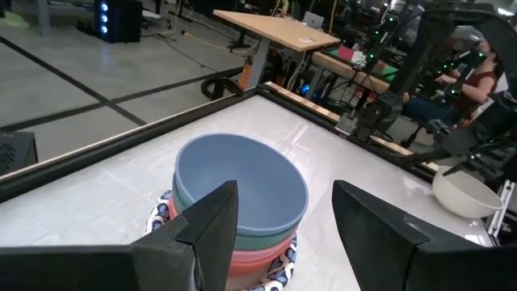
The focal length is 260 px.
Q1. How far forward of the tool tip is the blue bowl at (248,164), along the tool axis?
A1. 16.6 centimetres

Q2. Horizontal alignment with the blue bowl at (248,164) requires moving which way, left or right?
A2. left

